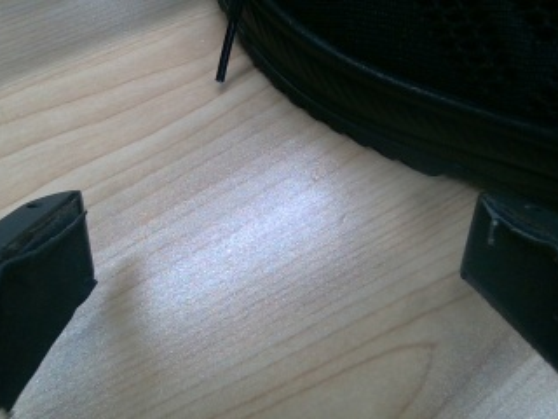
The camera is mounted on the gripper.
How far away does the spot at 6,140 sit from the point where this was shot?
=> Depth: 0.121 meters.
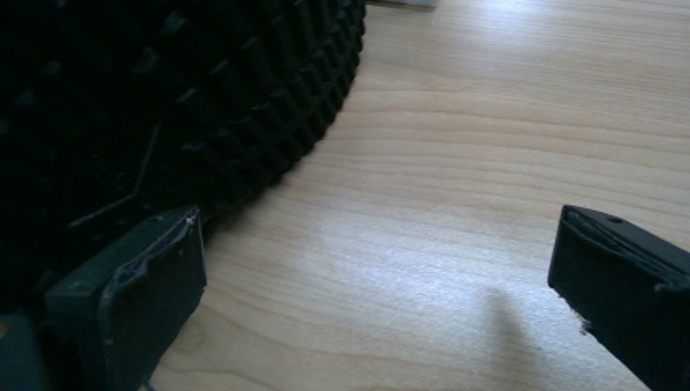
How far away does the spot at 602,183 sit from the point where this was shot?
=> Depth: 0.131 meters.
